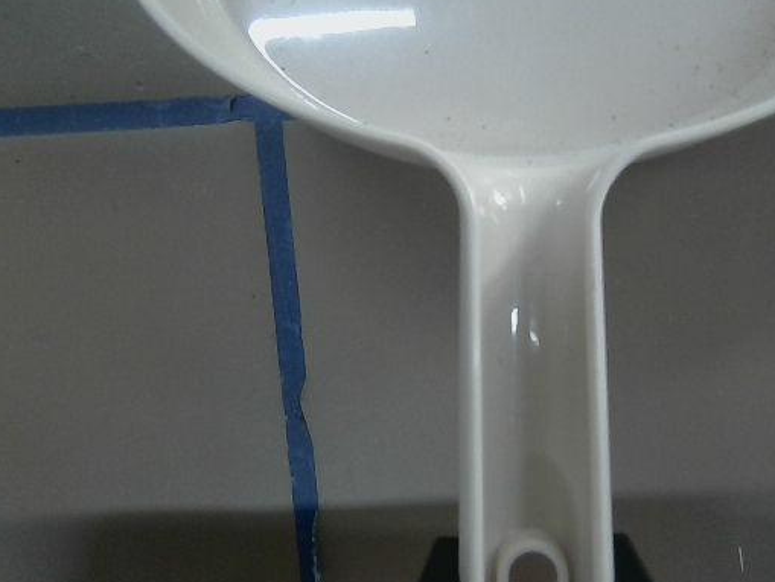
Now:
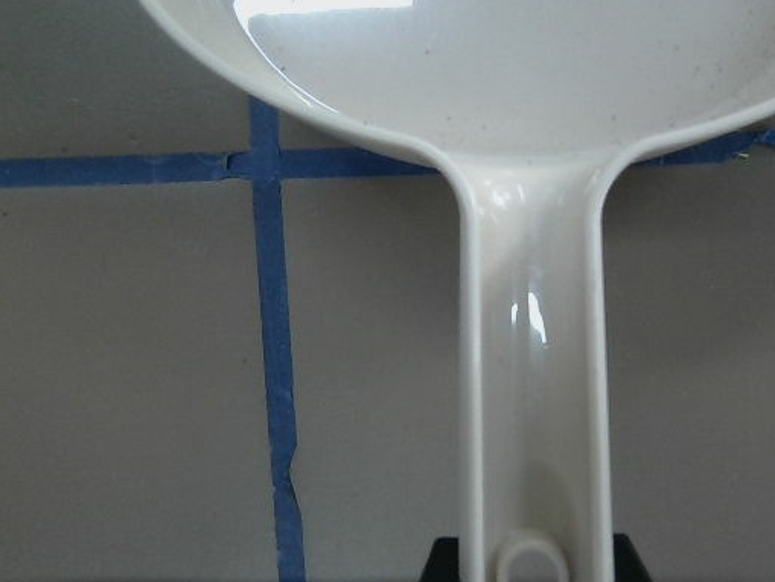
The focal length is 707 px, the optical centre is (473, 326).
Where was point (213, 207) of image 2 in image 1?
[219, 150]
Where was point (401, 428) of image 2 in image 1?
[404, 357]
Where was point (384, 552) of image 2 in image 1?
[391, 474]
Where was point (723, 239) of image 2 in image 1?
[706, 169]
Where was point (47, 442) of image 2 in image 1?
[68, 380]
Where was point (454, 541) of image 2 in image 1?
on the gripper
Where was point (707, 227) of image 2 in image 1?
[690, 157]
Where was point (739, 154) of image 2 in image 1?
hidden
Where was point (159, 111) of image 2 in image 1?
[163, 57]
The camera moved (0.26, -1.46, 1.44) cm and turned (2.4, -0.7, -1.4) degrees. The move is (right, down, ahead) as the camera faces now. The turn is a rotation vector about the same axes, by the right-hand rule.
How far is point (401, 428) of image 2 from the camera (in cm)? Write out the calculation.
Same point in image 1: (404, 357)
Lens distortion: small
Without the rotation = (404, 357) rotated by (-2.4, 0.7, 1.4) degrees = (411, 385)
Shift in y = 385 - 428 = -43 px
Pixels from centre = 385 - 326 = 59 px
Depth = (focal length · move down - pixels from centre · move ahead) / shift = (707 · (-1.46) - 59 · 1.44) / (-43) = (-1032.22 - 84.96) / (-43) = -1117.18 / (-43) = 26.0 cm
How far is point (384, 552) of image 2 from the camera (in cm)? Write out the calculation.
Same point in image 1: (391, 474)
Lens distortion: small
Without the rotation = (391, 474) rotated by (-2.4, 0.7, 1.4) degrees = (395, 503)
Shift in y = 503 - 552 = -49 px
Pixels from centre = 503 - 326 = 177 px
Depth = (focal length · move down - pixels from centre · move ahead) / shift = (707 · (-1.46) - 177 · 1.44) / (-49) = (-1032.22 - 254.88) / (-49) = -1287.1 / (-49) = 26.3 cm
